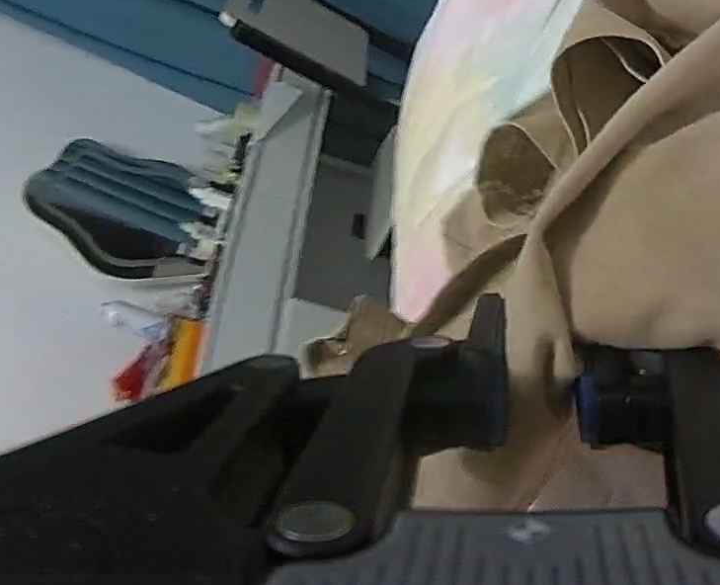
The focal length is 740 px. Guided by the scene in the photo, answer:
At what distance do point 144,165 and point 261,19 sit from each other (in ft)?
2.151

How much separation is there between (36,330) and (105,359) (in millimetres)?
181

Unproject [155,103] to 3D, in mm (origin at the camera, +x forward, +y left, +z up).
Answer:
(2132, 638, 540)

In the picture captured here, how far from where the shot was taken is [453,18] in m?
0.702

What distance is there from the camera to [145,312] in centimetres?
153.6

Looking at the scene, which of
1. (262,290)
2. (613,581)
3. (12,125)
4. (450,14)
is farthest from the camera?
(12,125)

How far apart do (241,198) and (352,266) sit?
53.5 cm

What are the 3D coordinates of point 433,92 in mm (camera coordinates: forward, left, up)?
(725, -72, 202)

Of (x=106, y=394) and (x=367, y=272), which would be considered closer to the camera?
(x=106, y=394)

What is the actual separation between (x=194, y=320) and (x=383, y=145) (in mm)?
790

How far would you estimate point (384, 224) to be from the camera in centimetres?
176.2

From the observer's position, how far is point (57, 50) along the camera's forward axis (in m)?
2.065

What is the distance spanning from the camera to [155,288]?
70.69 inches

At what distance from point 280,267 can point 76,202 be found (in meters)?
0.647

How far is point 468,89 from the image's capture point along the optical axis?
2.121 feet

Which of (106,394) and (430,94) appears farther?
(106,394)

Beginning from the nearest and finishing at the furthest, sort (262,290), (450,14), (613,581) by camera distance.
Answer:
1. (613,581)
2. (450,14)
3. (262,290)

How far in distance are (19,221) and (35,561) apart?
1.893m

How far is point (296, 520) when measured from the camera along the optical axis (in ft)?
0.218

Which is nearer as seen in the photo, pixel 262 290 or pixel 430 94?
pixel 430 94

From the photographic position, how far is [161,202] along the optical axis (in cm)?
191.5

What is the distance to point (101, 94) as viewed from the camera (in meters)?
2.052

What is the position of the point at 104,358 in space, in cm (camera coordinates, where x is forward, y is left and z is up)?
(165.2, 60.1, -17.2)
